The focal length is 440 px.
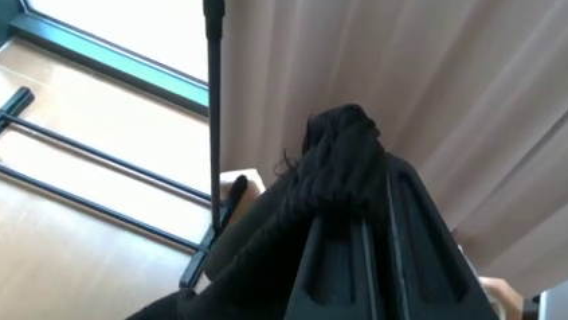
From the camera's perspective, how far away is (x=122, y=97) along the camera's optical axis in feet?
5.044

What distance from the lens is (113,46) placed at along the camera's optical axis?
1.592 meters

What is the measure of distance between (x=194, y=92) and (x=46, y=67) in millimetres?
517

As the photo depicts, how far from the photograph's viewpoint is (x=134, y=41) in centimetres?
155.9

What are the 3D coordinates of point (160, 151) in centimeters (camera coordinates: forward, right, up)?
(143.1, -38.3, 2.4)

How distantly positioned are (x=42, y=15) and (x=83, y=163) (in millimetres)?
619

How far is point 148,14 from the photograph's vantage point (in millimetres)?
1422

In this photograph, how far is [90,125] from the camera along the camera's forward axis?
1.470 metres

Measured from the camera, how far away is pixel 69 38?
5.268 feet

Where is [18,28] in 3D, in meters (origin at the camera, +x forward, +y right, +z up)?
(1.620, -0.899, 0.444)

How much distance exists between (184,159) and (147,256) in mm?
326

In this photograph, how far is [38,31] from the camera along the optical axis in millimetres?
1615

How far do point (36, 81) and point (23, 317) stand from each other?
789 millimetres

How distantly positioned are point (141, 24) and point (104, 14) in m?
0.135

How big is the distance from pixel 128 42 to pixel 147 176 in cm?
50.7

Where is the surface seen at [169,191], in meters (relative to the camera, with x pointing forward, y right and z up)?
(1.358, -0.338, -0.098)

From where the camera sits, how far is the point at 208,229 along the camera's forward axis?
129.8 centimetres

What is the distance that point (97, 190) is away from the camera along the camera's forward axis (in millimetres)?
1350
